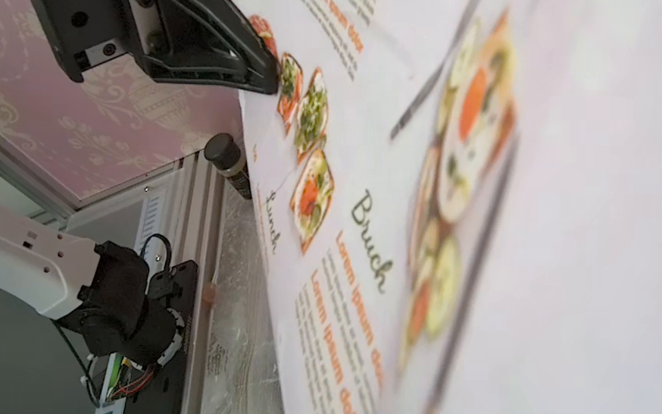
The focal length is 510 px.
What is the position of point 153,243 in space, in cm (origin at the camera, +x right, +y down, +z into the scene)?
(-25.7, 4.5, 78.1)

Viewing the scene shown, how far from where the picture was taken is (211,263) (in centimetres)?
70.7

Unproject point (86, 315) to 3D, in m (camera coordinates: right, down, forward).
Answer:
(-0.240, 0.097, 0.540)

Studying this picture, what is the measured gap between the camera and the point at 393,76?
115 mm

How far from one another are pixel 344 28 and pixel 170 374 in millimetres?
559

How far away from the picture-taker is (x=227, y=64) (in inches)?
8.15

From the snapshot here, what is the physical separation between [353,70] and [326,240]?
4.4cm

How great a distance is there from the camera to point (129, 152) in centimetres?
86.0

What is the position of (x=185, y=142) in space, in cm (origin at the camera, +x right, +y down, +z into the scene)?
(-23.5, -10.4, 85.2)

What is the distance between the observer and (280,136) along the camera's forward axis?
0.186 meters

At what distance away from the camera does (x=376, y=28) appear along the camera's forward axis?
122 millimetres

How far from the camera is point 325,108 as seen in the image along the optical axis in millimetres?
153

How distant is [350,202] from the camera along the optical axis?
13.3 centimetres

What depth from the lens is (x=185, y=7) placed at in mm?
193

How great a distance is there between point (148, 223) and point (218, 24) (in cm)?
67.0
